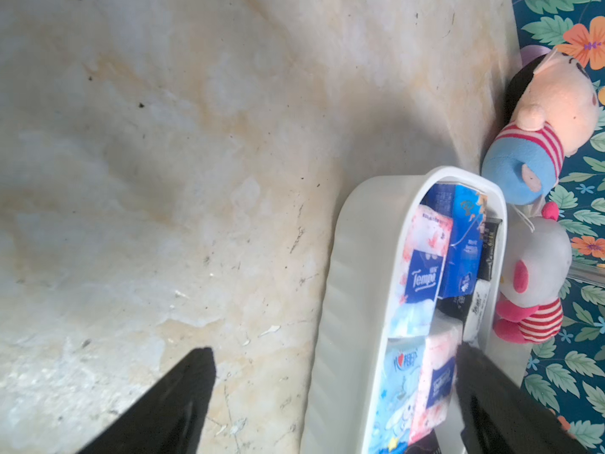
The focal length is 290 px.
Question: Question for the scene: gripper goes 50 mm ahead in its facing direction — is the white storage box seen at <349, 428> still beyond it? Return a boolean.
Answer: False

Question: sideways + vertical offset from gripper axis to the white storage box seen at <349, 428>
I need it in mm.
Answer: right: 4, down: 79

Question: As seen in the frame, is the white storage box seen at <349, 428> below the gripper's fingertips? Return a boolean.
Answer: True

